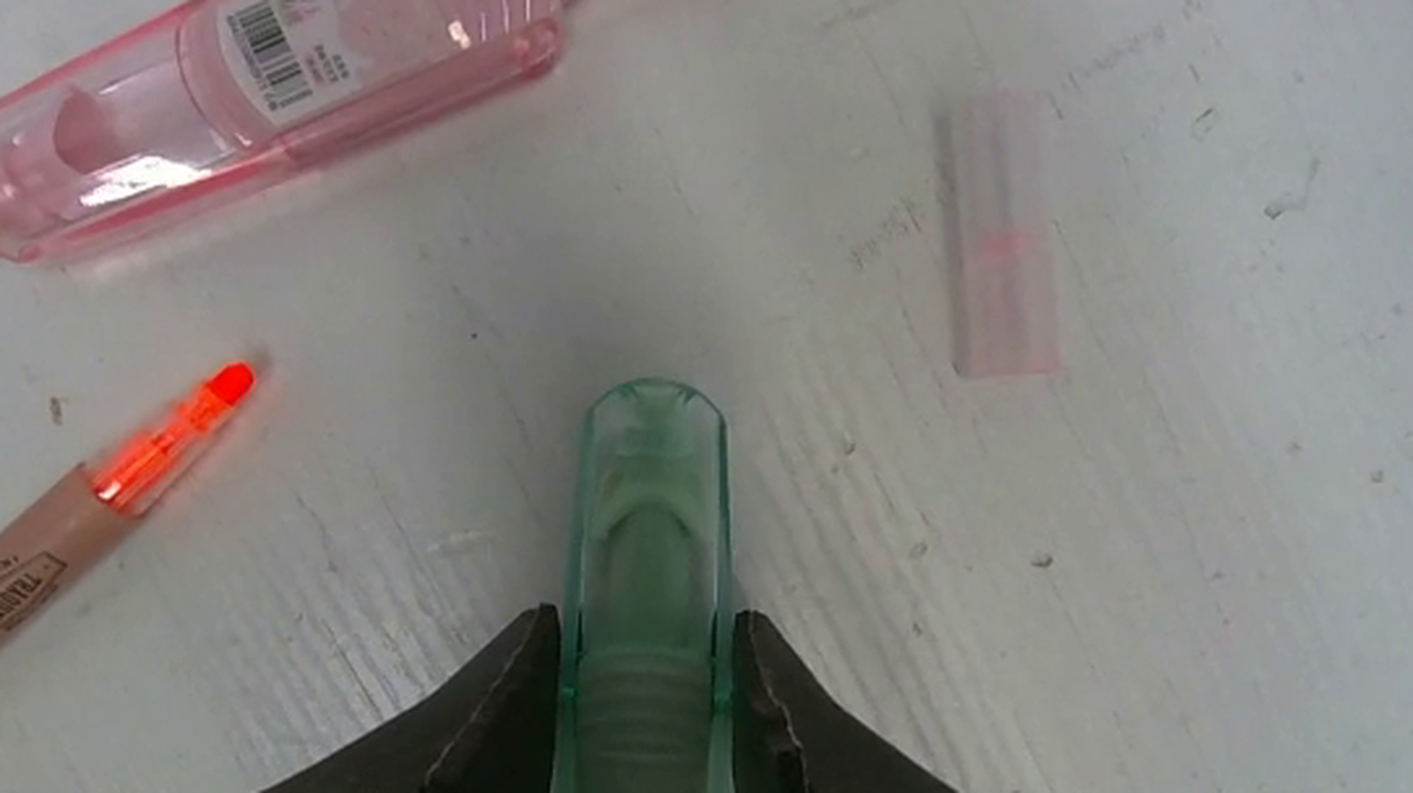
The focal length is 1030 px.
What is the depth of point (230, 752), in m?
0.150
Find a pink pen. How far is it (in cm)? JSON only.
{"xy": [413, 11], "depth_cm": 13.3}
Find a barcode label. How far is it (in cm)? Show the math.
Location: (275, 63)
Endpoints: (248, 6), (293, 106)
Apparent size = sqrt((293 - 248)^2 + (106 - 6)^2) = 110 px
Real size ≈ 1.4 cm
Depth = focal length * real size / apparent size = 1030 * 1.4 / 110 = 13.1 cm
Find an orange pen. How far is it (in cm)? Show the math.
Location: (100, 502)
Endpoints: (12, 523), (67, 586)
Apparent size = sqrt((67 - 12)^2 + (586 - 523)^2) = 84 px
Real size ≈ 1.1 cm
Depth = focal length * real size / apparent size = 1030 * 1.1 / 84 = 13.5 cm
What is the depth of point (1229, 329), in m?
0.152
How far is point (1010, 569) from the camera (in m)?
0.153
